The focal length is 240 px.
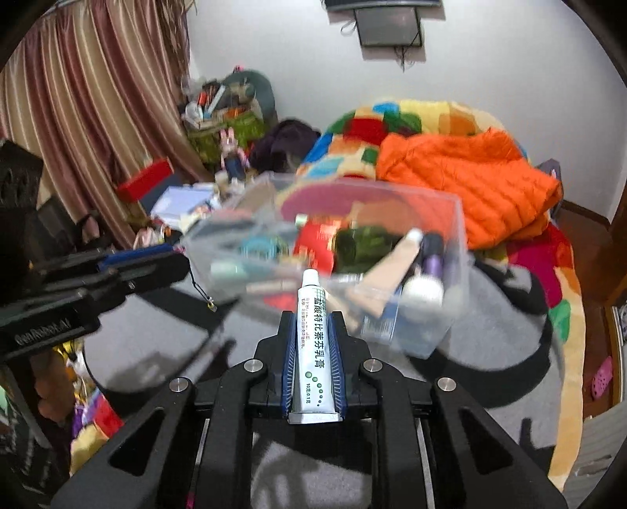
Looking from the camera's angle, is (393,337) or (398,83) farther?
(398,83)

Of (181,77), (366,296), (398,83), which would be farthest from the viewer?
(181,77)

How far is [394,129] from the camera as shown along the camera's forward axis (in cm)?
69.7

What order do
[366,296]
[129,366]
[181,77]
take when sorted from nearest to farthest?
[366,296]
[129,366]
[181,77]

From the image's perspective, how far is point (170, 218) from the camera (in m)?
0.811

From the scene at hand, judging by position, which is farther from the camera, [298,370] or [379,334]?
[379,334]

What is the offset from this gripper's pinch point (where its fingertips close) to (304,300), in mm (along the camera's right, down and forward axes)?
(-3, -16, -5)

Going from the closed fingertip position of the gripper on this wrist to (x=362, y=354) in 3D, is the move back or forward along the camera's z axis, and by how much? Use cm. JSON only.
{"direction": "back", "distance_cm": 4.3}

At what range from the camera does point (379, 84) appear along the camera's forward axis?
1258 millimetres

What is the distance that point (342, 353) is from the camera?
86 mm

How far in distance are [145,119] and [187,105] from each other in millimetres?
443

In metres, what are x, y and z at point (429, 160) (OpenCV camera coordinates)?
(0.279, -0.229, 0.473)

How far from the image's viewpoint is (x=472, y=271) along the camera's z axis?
8.55 inches

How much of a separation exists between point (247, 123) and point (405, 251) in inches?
67.99

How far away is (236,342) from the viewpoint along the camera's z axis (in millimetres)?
215

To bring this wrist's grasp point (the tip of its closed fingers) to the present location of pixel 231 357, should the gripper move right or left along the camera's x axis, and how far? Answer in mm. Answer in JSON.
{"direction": "left", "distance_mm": 71}

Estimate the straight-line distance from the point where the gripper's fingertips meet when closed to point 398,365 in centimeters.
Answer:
10.0

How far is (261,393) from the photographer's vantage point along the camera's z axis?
0.224ft

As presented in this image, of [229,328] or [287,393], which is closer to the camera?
[287,393]

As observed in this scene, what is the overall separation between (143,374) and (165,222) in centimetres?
76.5

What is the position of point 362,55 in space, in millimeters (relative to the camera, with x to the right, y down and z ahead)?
(361, -1347, 1138)

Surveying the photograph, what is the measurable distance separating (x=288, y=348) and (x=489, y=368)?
188mm

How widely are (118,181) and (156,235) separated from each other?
1086 mm

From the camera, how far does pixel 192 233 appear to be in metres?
0.235

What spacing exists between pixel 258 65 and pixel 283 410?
2.102 meters

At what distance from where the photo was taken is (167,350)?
212 millimetres

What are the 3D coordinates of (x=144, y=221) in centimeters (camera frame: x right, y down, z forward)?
(-76.1, -18.3, 93.7)
